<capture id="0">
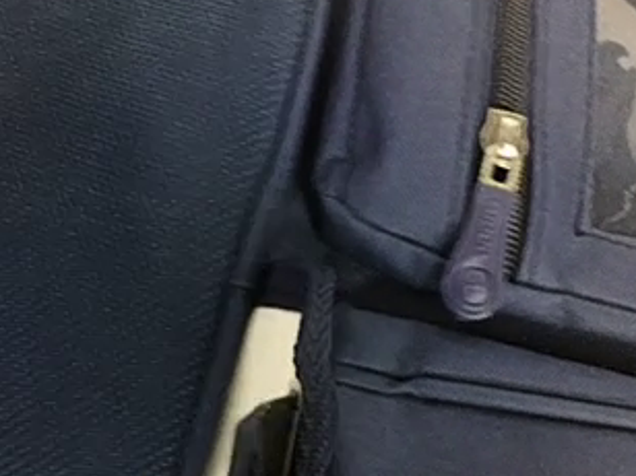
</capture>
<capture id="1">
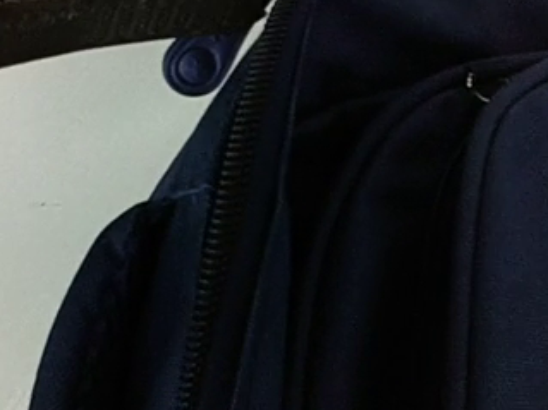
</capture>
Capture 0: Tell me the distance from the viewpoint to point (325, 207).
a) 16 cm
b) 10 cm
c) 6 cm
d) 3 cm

a

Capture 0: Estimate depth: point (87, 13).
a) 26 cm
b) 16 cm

b

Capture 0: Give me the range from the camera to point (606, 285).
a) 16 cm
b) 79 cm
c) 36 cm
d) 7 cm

a

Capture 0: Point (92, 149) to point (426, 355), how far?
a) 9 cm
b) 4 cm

a

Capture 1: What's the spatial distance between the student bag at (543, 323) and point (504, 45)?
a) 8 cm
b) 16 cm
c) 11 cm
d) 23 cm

a

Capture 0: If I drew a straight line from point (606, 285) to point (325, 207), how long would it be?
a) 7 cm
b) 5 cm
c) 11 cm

a

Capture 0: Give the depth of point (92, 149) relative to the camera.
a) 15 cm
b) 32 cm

a

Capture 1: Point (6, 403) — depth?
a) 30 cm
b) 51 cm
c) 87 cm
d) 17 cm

d

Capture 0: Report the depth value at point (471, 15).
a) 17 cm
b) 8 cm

a

